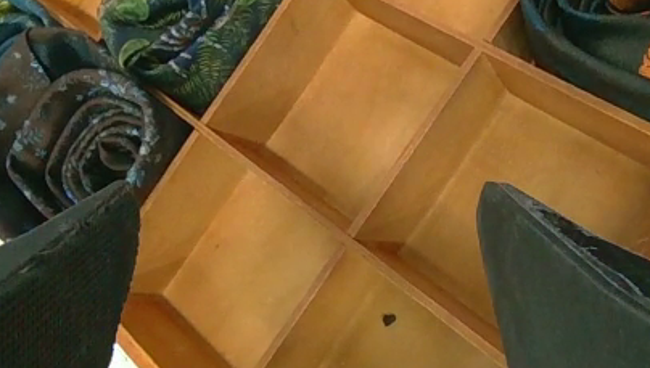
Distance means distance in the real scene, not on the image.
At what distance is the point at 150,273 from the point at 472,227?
144mm

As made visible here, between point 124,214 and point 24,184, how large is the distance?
205mm

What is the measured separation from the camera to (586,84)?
0.217m

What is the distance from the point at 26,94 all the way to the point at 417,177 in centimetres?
18.3

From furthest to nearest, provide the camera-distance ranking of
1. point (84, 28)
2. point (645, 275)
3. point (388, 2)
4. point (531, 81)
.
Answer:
1. point (84, 28)
2. point (388, 2)
3. point (531, 81)
4. point (645, 275)

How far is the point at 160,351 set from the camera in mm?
282

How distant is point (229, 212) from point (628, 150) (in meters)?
0.172

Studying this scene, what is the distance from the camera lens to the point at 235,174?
32.0 cm

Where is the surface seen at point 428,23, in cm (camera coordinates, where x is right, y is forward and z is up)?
(3.8, 25.4, 6.0)

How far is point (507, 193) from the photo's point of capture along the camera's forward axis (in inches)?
5.37

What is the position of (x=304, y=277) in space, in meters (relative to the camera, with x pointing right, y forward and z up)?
(-0.009, 0.303, -0.039)

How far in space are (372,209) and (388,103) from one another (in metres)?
0.070

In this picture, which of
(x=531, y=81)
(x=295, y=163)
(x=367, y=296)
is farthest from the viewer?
(x=295, y=163)

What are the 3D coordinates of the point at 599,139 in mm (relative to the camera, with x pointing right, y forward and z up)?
(101, 258, 17)

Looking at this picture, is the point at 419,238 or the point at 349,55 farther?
the point at 349,55

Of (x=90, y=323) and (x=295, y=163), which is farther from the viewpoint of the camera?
(x=295, y=163)

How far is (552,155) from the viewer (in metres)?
0.269

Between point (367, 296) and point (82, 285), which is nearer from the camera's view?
point (82, 285)

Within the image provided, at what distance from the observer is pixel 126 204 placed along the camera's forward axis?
5.50 inches

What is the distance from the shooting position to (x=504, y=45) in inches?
9.66

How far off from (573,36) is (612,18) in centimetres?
1.3

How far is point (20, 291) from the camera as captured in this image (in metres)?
0.091

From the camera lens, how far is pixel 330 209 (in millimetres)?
293
